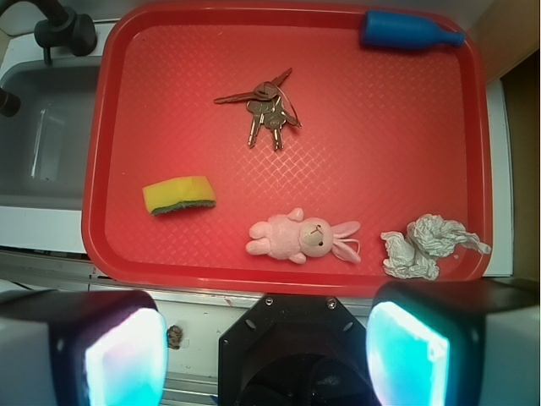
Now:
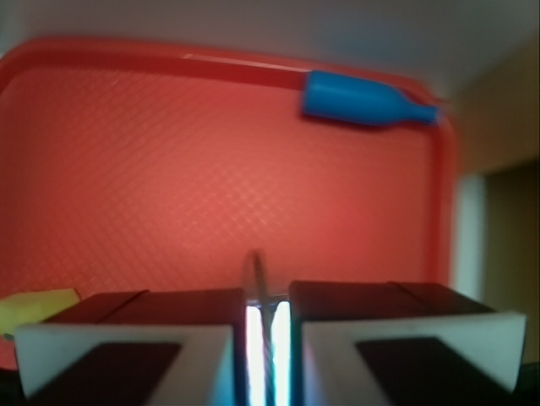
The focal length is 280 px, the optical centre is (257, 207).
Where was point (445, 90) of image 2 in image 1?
[466, 23]
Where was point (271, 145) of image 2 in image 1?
[341, 69]
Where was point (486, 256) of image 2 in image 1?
[511, 144]
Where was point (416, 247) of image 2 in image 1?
[456, 137]
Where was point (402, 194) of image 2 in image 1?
[442, 99]
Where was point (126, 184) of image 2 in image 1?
[237, 104]
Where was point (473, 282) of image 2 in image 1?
[504, 165]
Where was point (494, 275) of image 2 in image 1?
[519, 157]
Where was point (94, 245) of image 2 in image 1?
[218, 148]
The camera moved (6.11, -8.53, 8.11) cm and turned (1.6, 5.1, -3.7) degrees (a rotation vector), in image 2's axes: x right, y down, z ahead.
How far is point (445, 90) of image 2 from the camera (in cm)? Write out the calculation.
Match in image 1: (466, 23)
Lens distortion: too large to triangulate
Depth ≈ 23.2 cm
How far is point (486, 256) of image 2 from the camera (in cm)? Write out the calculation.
Match in image 1: (511, 144)
Lens distortion: too large to triangulate
Depth ≈ 22.4 cm
